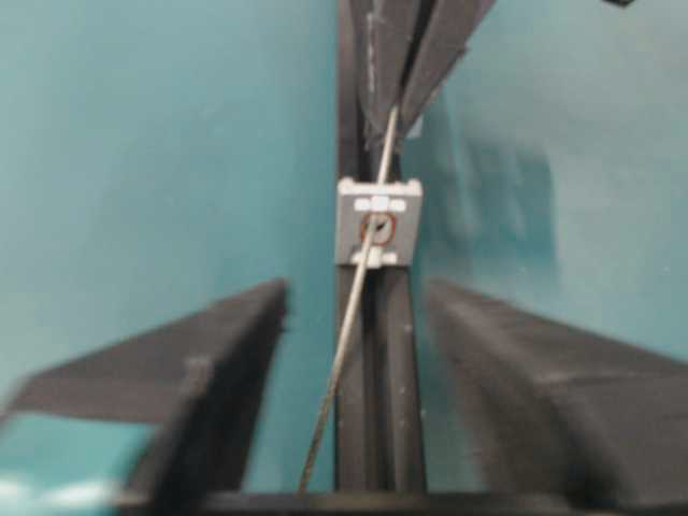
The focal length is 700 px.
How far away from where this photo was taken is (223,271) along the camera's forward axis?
0.223 meters

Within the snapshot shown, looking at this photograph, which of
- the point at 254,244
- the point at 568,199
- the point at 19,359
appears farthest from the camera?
the point at 568,199

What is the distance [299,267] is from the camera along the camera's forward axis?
22.5cm

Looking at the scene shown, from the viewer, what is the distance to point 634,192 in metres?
0.256

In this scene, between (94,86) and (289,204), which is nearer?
(289,204)

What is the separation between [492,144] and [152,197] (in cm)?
12.8

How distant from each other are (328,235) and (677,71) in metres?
0.181

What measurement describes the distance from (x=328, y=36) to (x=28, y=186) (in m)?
0.141

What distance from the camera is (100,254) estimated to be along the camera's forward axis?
225 mm

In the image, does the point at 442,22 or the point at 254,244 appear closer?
the point at 442,22

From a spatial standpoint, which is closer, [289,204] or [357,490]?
[357,490]

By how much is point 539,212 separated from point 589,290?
0.036 metres

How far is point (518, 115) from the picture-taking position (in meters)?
0.280

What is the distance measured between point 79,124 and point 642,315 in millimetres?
209

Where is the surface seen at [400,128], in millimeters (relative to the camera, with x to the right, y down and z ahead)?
(16, -36, 180)

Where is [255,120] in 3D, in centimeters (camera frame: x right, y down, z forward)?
(-3.2, -5.6, 26.7)

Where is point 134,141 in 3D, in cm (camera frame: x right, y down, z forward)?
(-7.5, -4.6, 25.7)

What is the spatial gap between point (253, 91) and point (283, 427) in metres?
0.144

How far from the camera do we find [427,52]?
0.553 ft

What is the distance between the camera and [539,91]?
0.289 metres

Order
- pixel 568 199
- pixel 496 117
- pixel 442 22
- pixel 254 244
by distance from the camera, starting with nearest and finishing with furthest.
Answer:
pixel 442 22 → pixel 254 244 → pixel 568 199 → pixel 496 117

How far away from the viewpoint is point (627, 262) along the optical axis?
0.771 ft

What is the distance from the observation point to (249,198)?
0.243 metres
